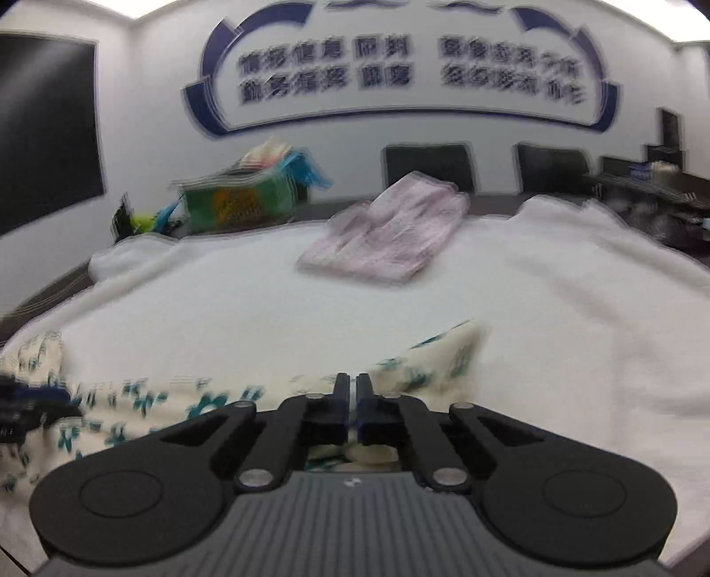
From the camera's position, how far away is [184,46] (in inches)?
78.73

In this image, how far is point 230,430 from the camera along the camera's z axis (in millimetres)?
73

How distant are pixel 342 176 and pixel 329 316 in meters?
2.445

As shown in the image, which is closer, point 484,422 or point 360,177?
point 484,422

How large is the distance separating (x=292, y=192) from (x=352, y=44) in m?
2.172

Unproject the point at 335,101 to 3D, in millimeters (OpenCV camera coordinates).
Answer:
(-157, -1591, 2275)

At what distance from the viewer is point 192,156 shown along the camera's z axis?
2.452 meters

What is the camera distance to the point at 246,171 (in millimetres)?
693

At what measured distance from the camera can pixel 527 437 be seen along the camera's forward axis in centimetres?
6.8

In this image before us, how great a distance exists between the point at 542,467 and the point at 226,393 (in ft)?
0.636

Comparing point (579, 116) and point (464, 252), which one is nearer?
point (464, 252)

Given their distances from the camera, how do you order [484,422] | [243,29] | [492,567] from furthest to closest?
[243,29]
[484,422]
[492,567]

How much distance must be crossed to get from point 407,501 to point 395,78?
2.799m

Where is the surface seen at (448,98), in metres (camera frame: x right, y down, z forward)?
(0.747, -1.634, 2.214)

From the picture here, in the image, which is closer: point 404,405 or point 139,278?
point 404,405

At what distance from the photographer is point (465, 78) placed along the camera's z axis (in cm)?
212.5

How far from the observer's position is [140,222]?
807 mm

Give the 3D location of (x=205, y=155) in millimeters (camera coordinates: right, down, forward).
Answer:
(-1292, -1271, 2458)

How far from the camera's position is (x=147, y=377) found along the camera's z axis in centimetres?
25.0

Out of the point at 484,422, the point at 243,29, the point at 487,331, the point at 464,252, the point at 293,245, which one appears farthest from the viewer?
the point at 243,29

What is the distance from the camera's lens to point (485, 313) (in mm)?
295

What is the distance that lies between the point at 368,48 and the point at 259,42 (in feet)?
2.985

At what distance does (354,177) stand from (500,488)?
2696 millimetres
